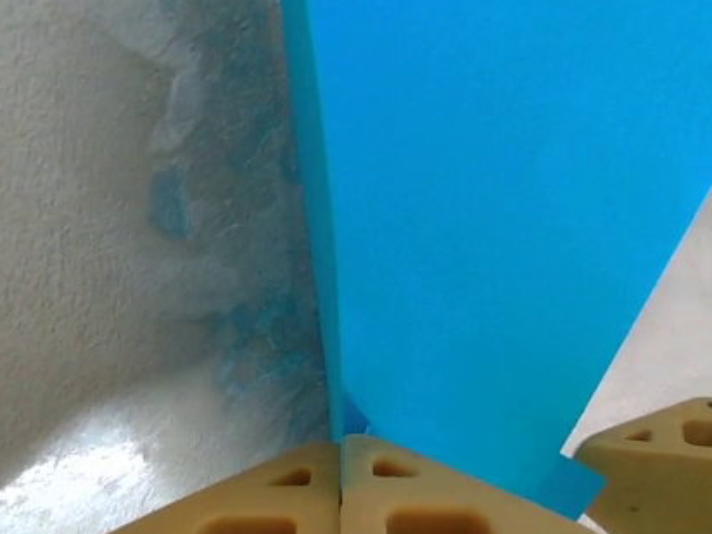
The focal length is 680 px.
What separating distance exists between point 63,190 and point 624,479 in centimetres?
13.1

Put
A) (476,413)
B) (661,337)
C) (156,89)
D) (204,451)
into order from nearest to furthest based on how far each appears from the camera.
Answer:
(156,89), (204,451), (476,413), (661,337)

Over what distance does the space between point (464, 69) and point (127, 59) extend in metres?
0.053

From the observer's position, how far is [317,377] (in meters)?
0.130

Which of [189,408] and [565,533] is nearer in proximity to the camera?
[565,533]

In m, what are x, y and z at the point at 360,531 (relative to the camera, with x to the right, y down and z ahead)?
(0.000, 0.026, 0.068)

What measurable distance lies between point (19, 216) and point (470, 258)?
0.244 feet

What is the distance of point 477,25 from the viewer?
4.23 inches

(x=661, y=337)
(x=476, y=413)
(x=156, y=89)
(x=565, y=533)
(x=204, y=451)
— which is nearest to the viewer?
(x=565, y=533)

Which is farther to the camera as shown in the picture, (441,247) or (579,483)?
(579,483)

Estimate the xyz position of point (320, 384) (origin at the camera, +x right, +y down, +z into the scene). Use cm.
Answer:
(-0.7, 2.2, 13.1)

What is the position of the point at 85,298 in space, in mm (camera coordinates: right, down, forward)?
(-38, 4, 93)

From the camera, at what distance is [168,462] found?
0.110 meters

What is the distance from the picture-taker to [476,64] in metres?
0.110

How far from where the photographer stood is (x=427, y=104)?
11.0cm

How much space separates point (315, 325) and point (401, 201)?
2.9cm

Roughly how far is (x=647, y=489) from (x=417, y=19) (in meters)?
0.114

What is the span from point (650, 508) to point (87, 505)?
0.119 meters

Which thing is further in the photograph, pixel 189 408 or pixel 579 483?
pixel 579 483

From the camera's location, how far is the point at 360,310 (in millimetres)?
117

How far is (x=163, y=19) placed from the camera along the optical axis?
9.0 centimetres

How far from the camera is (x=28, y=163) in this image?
0.272 ft

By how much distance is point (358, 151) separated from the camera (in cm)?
10.8
